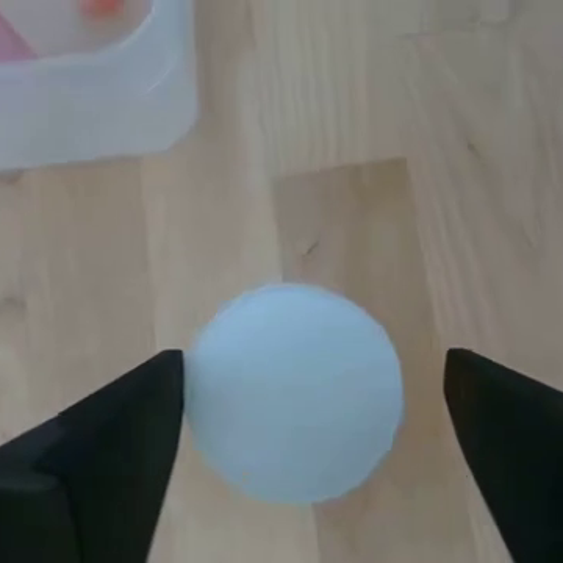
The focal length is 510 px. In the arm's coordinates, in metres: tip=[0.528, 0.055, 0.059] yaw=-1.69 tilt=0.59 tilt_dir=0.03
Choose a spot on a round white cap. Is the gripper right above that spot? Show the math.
Round white cap: at (293, 382)
Going straight down, the gripper lands at: (318, 374)
Gap right in the picture ≈ -0.005 m
Gap up in the picture ≈ -0.003 m
Picture right, in the arm's axes = (cos(yaw), sin(yaw)) = (cos(-1.69), sin(-1.69)) = (-0.119, -0.993)
Picture up, in the arm's axes = (-sin(yaw), cos(yaw)) = (0.993, -0.119)
Move = gap right * picture right + gap up * picture up = -0.005 * (-0.119, -0.993) + (-0.003) * (0.993, -0.119) = (-0.002, 0.005) m
Goal = tip + move = (0.528, 0.055) + (-0.002, 0.005) = (0.526, 0.060) m
Distance to move = sqrt((-0.002)^2 + 0.005^2) = 0.005 m
Lined up (within 0.02 m)? 0.005 < 0.02, so yes
